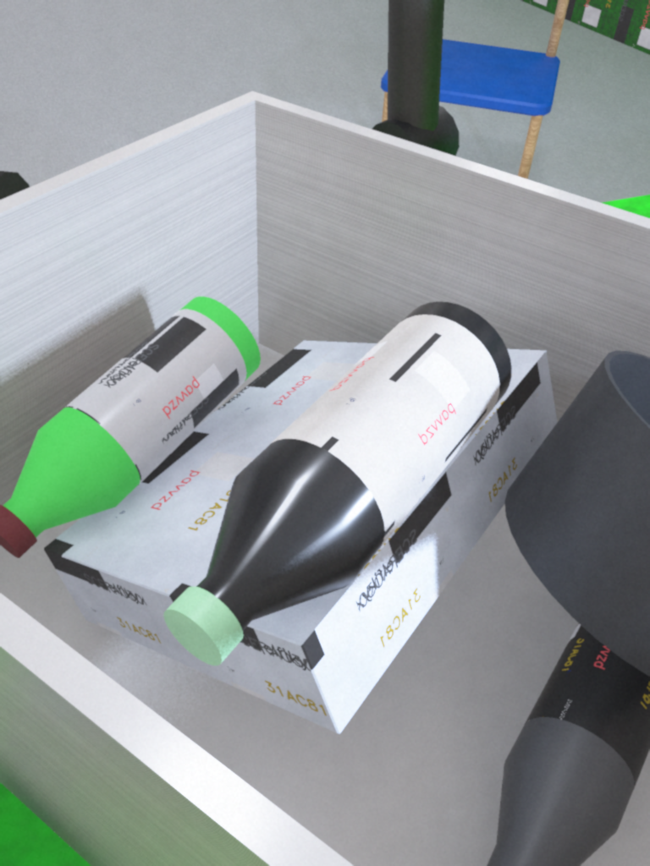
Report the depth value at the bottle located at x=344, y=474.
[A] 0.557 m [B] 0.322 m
B
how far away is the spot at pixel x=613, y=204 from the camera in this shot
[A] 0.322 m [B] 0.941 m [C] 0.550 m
B
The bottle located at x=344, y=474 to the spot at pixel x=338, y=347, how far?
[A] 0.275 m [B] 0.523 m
A
